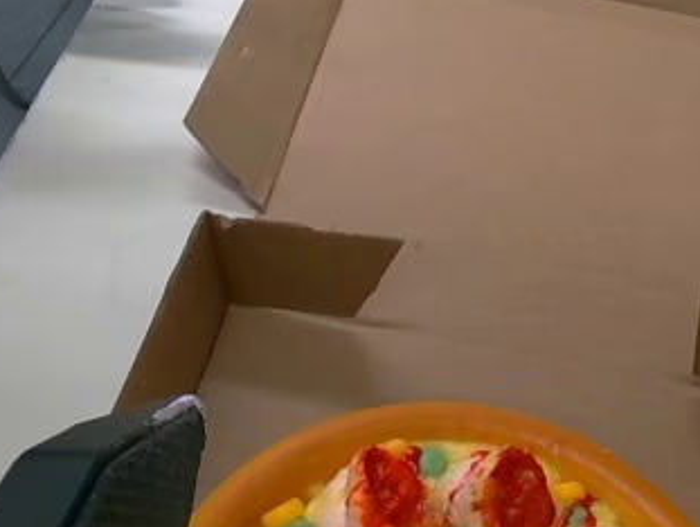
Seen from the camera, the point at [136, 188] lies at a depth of 356mm.
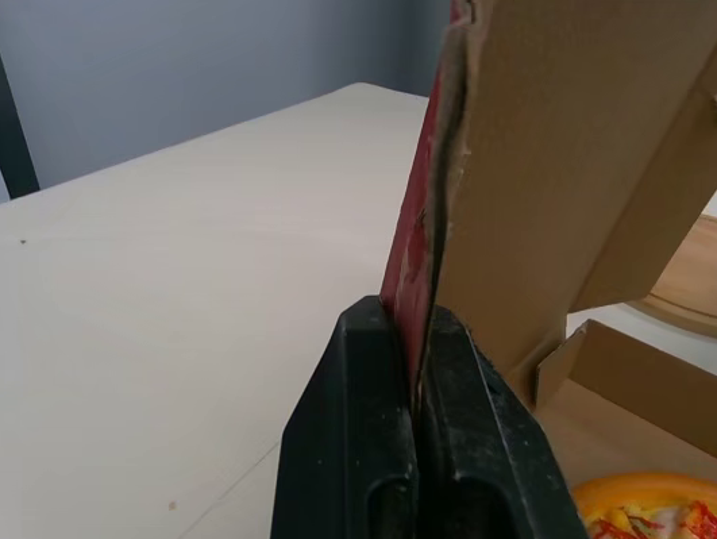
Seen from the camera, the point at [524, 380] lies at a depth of 282mm.
